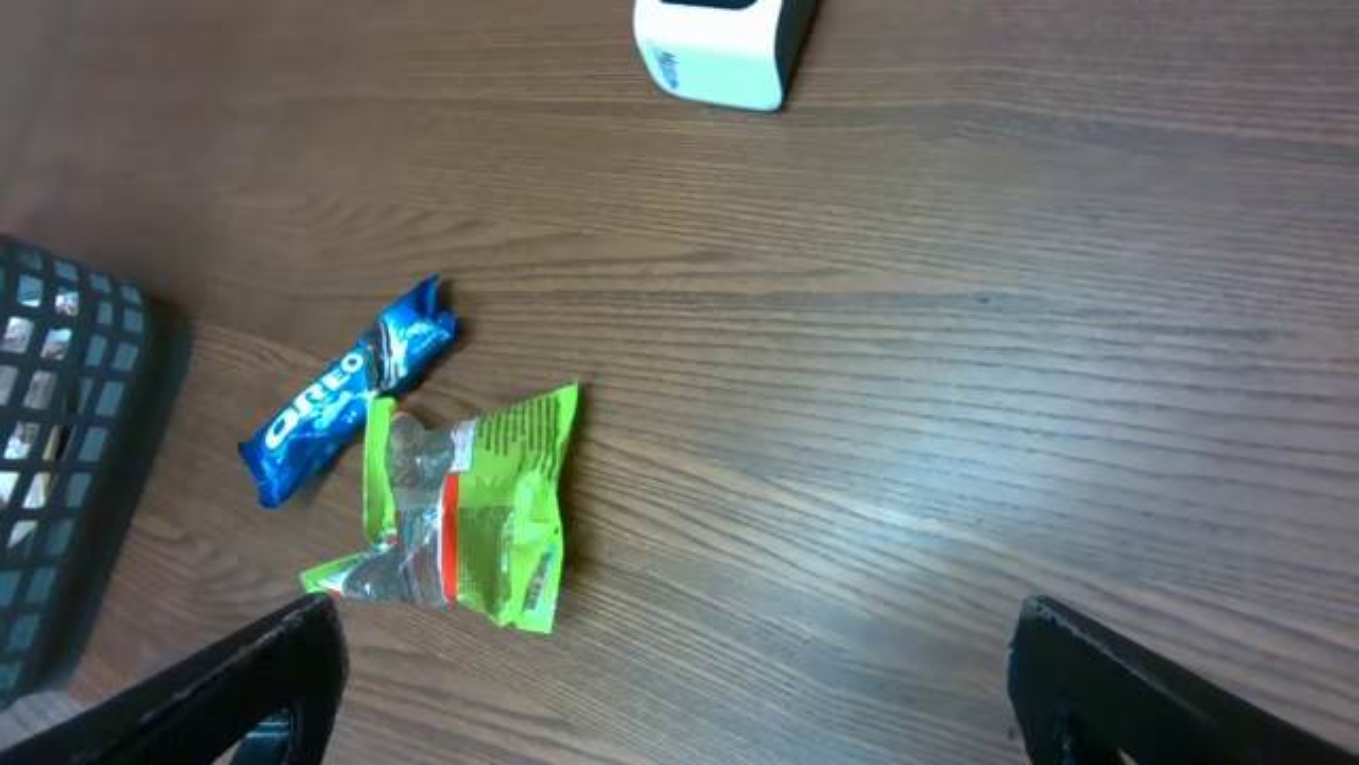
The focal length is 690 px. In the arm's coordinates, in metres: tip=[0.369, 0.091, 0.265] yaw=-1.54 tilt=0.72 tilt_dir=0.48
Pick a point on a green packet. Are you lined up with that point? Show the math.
Green packet: pixel (459, 481)
Spot straight below the gripper: (868, 554)
Offset right in the image ≈ -0.213 m
Offset up in the image ≈ 0.037 m
Image right, in the arm's axes = (cos(yaw), sin(yaw)) = (cos(-1.54), sin(-1.54)) = (0.031, -1.000)
Image up, in the arm's axes = (-sin(yaw), cos(yaw)) = (1.000, 0.031)
Move = offset right * image right + offset up * image up = -0.213 * (0.031, -1.000) + 0.037 * (1.000, 0.031) = (0.030, 0.214) m
Target = tip + move = (0.369, 0.091) + (0.030, 0.214) = (0.399, 0.305) m
Distance to move = sqrt(0.030^2 + 0.214^2) = 0.216 m
Lined up (within 0.02 m)? 0.216 >= 0.02, so no
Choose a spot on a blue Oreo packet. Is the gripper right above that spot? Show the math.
Blue Oreo packet: pixel (308, 432)
Spot straight below the gripper: (868, 554)
Offset right in the image ≈ -0.357 m
Offset up in the image ≈ 0.073 m
Image right, in the arm's axes = (cos(yaw), sin(yaw)) = (cos(-1.54), sin(-1.54)) = (0.031, -1.000)
Image up, in the arm's axes = (-sin(yaw), cos(yaw)) = (1.000, 0.031)
Move = offset right * image right + offset up * image up = -0.357 * (0.031, -1.000) + 0.073 * (1.000, 0.031) = (0.062, 0.359) m
Target = tip + move = (0.369, 0.091) + (0.062, 0.359) = (0.431, 0.450) m
Distance to move = sqrt(0.062^2 + 0.359^2) = 0.364 m
Lined up (within 0.02 m)? 0.364 >= 0.02, so no
